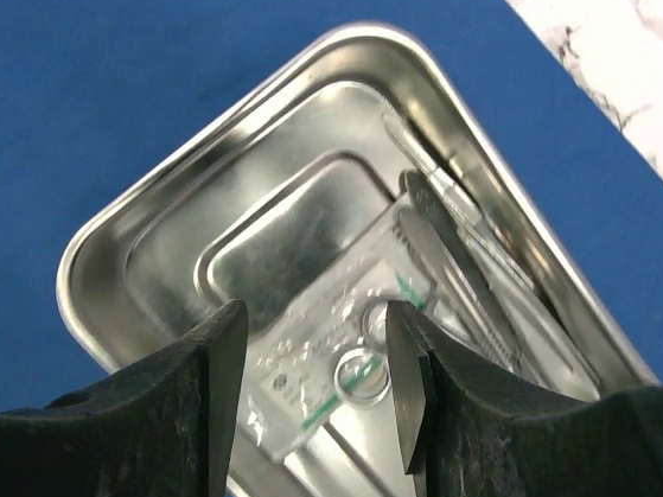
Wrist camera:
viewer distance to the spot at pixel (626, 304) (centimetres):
23
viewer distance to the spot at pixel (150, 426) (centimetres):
7
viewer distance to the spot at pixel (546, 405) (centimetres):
7
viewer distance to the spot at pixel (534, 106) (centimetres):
21
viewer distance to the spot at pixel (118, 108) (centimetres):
20
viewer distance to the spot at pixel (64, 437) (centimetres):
5
